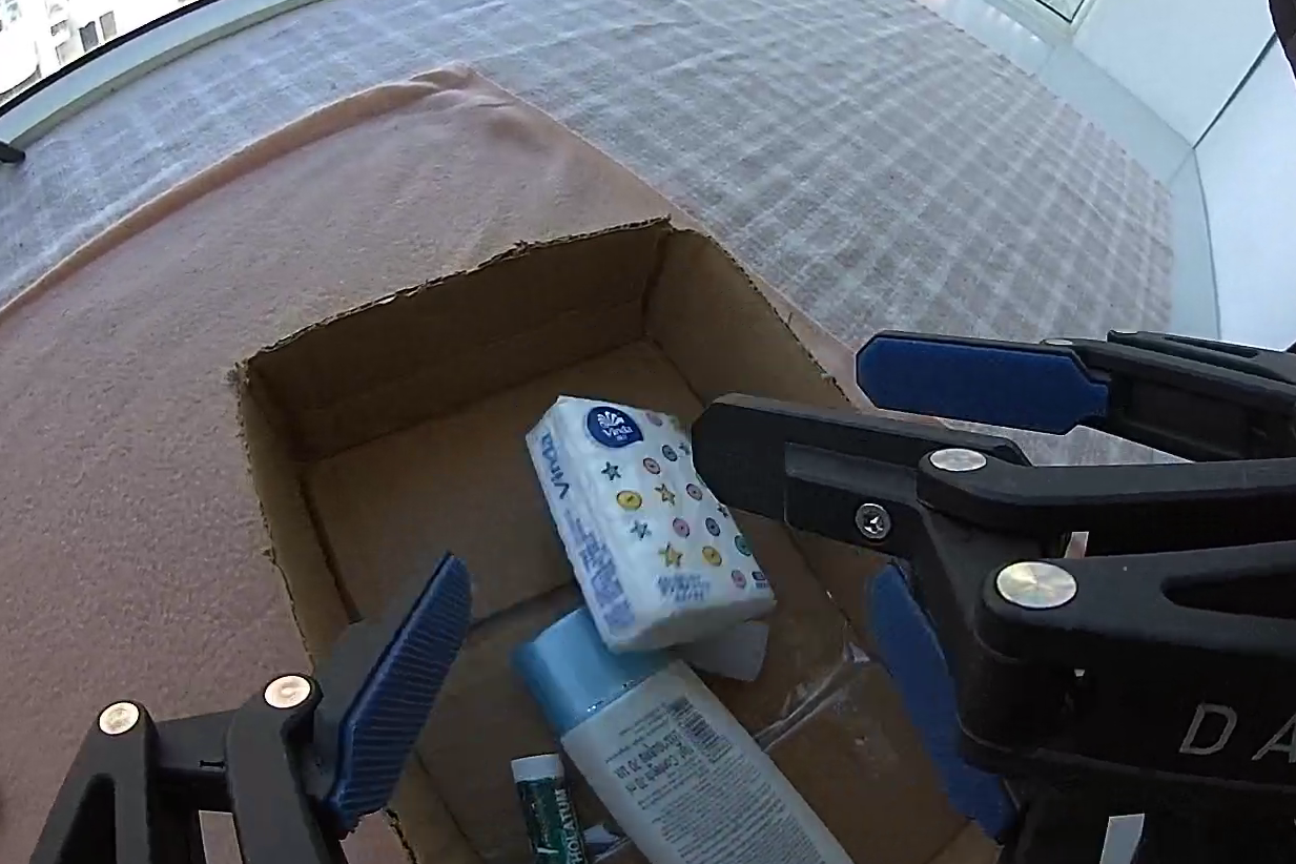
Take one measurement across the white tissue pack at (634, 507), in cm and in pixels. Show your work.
Actual size ~ 8.2 cm
Opposite edges: (580, 399), (705, 648)
Size in pixels = sqrt((705 - 580)**2 + (648 - 399)**2) = 279 px
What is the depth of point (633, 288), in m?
0.25
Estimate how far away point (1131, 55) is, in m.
0.89
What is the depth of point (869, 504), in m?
0.08
